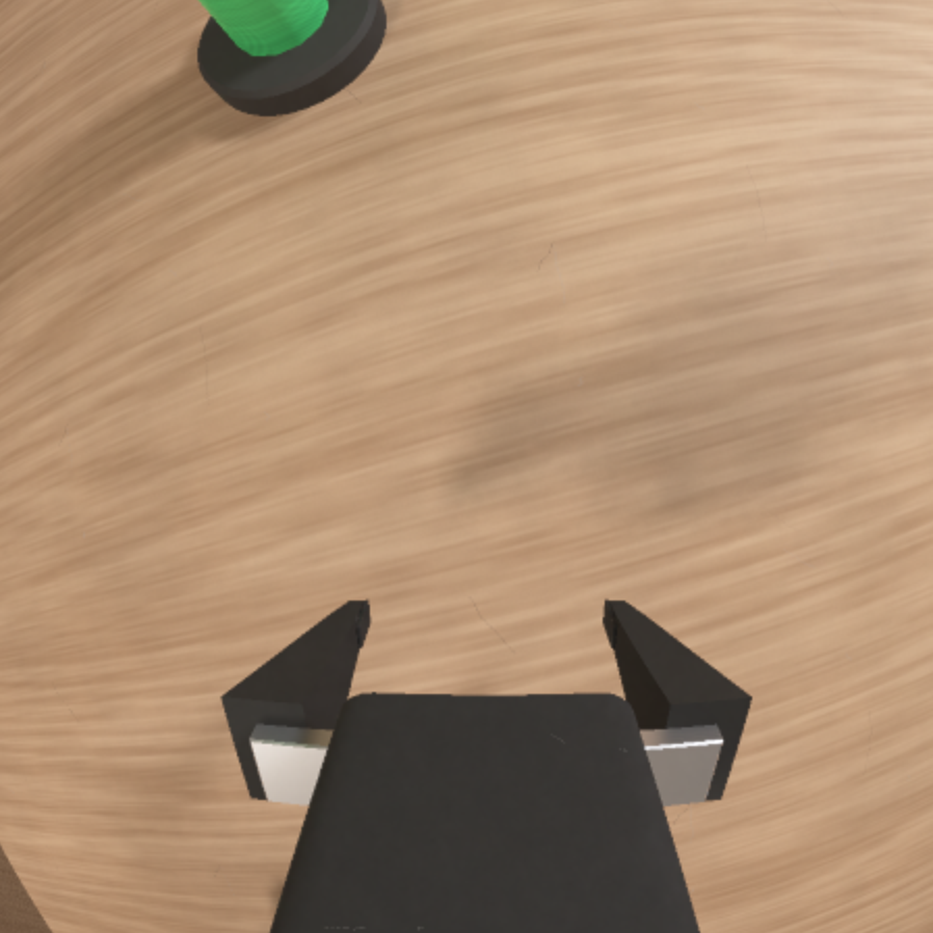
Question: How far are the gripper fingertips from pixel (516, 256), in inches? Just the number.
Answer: 5.3

